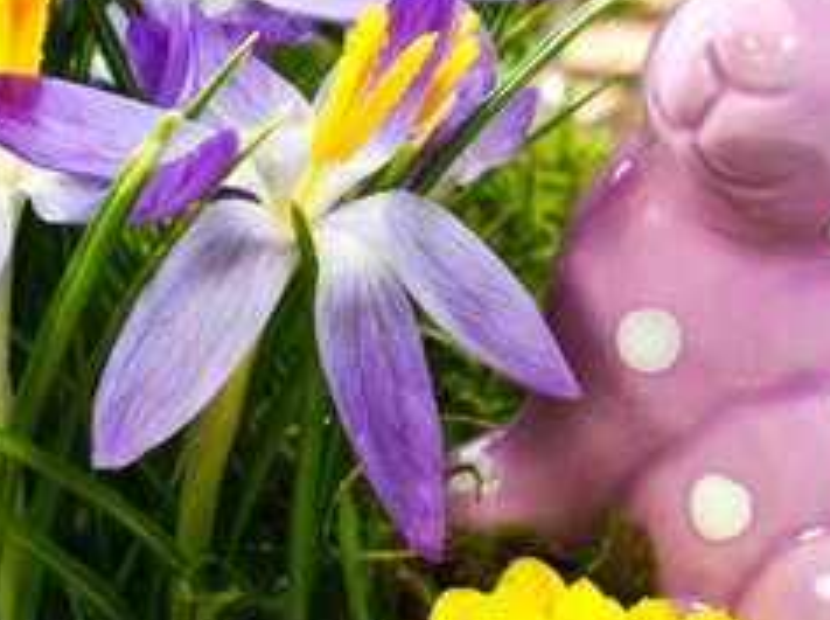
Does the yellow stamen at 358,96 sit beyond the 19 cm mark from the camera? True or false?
true

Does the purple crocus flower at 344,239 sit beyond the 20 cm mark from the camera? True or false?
true

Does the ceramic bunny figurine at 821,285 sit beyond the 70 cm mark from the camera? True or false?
false

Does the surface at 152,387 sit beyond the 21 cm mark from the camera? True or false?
true

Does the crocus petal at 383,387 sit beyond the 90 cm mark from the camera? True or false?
false

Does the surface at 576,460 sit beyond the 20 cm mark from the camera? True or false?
true

